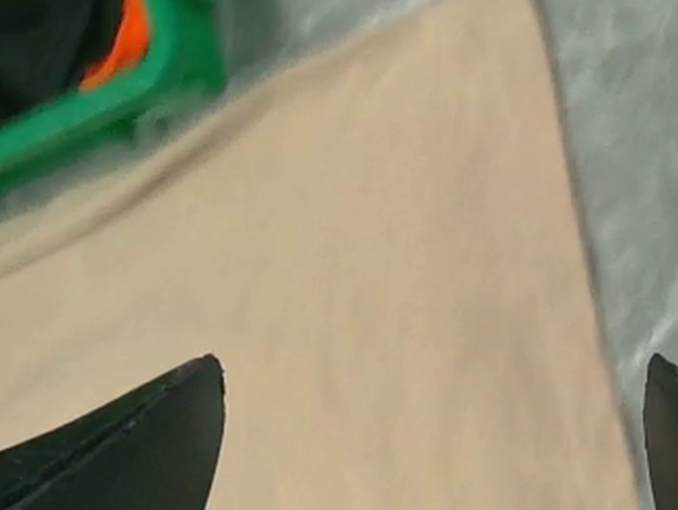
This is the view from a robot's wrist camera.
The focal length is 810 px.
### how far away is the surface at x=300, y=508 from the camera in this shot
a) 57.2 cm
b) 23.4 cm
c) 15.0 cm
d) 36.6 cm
d) 36.6 cm

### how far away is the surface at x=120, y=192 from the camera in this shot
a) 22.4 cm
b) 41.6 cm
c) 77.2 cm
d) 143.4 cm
b) 41.6 cm

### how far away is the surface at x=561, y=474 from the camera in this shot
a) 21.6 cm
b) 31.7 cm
b) 31.7 cm

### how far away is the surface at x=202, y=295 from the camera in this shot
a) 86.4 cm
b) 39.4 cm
b) 39.4 cm

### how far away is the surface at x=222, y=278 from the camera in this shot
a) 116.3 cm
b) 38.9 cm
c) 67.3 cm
b) 38.9 cm

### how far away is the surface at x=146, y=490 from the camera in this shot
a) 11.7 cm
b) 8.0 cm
a) 11.7 cm

